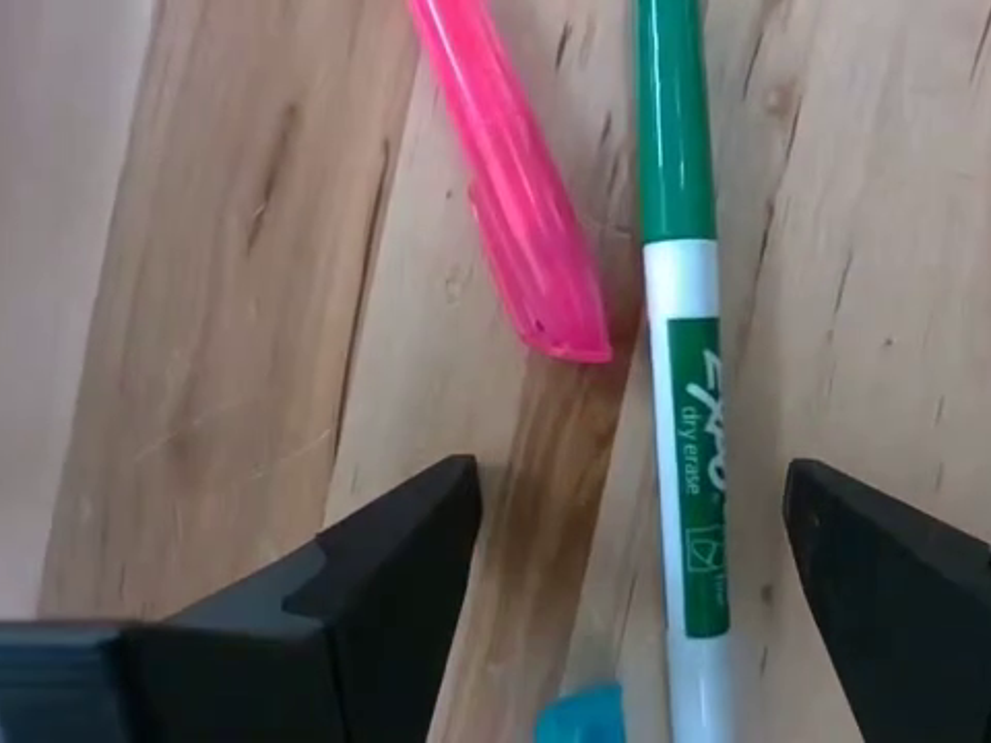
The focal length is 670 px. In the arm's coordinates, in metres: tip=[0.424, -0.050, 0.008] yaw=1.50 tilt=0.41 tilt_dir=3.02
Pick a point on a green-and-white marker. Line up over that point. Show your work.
Green-and-white marker: pixel (682, 413)
Going straight down, the gripper lands at: (645, 495)
Gap right in the picture ≈ 0.004 m
Gap up in the picture ≈ 0.013 m
Picture right, in the arm's axes = (cos(yaw), sin(yaw)) = (cos(1.50), sin(1.50)) = (0.071, 0.997)
Picture up, in the arm's axes = (-sin(yaw), cos(yaw)) = (-0.997, 0.071)
Move = gap right × picture right + gap up × picture up = 0.004 × (0.071, 0.997) + 0.013 × (-0.997, 0.071) = (-0.013, 0.005) m
New position = tip + move = (0.424, -0.050) + (-0.013, 0.005) = (0.411, -0.045) m
Distance to move = √((-0.013)² + 0.005²) = 0.014 m
Lined up to begin with (within 0.02 m)? 0.014 < 0.02, so yes
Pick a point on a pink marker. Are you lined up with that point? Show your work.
Pink marker: pixel (517, 186)
Going straight down, the gripper lands at: (645, 495)
Gap right in the picture ≈ -0.020 m
Gap up in the picture ≈ 0.048 m
Picture right, in the arm's axes = (cos(yaw), sin(yaw)) = (cos(1.50), sin(1.50)) = (0.071, 0.997)
Picture up, in the arm's axes = (-sin(yaw), cos(yaw)) = (-0.997, 0.071)
Move = gap right × picture right + gap up × picture up = -0.020 × (0.071, 0.997) + 0.048 × (-0.997, 0.071) = (-0.049, -0.017) m
New position = tip + move = (0.424, -0.050) + (-0.049, -0.017) = (0.375, -0.067) m
Distance to move = √((-0.049)² + (-0.017)²) = 0.052 m
Lined up (within 0.02 m)? 0.052 ≥ 0.02, so no
